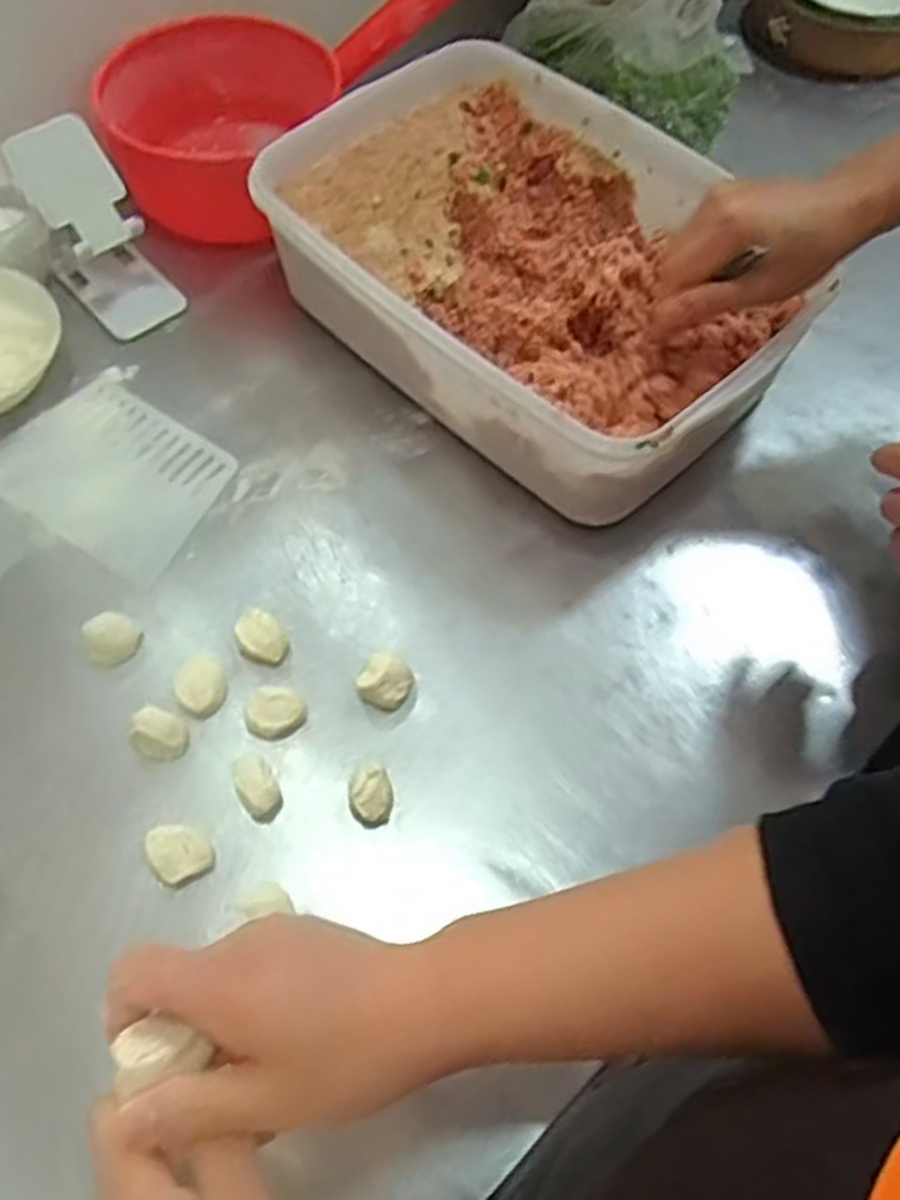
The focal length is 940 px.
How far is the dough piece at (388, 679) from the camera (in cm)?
57.8
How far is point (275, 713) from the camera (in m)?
0.560
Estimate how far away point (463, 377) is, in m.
0.635
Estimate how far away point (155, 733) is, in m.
0.544
